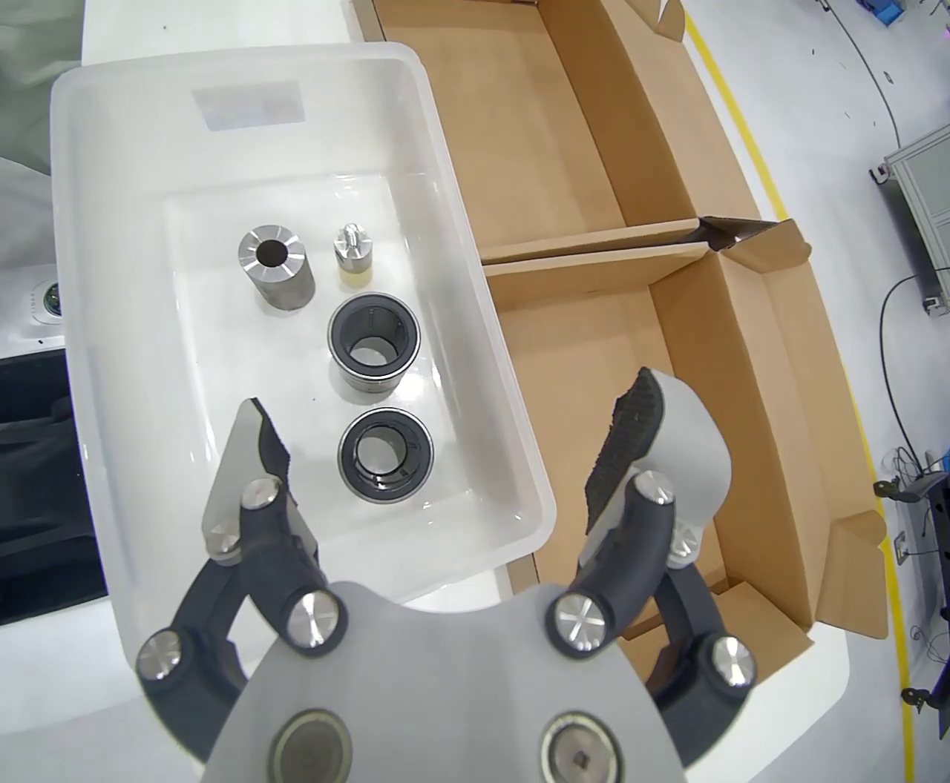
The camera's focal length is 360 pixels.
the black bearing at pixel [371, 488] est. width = 50 mm
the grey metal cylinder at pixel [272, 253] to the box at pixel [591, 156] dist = 316 mm
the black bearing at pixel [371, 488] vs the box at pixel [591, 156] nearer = The black bearing
